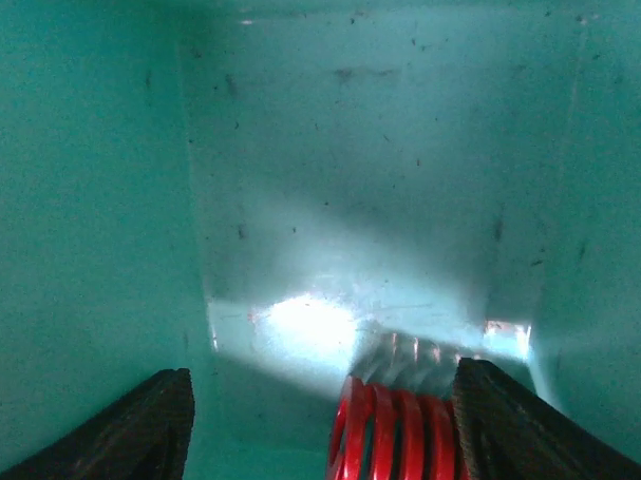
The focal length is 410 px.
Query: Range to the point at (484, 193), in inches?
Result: Close to 3.9 inches.
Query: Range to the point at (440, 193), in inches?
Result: Close to 3.9 inches.
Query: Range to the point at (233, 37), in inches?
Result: Close to 3.6 inches.
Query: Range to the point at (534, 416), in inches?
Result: Close to 2.5 inches.
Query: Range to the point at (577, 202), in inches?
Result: Close to 3.6 inches.
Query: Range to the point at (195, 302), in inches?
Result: Close to 4.3 inches.
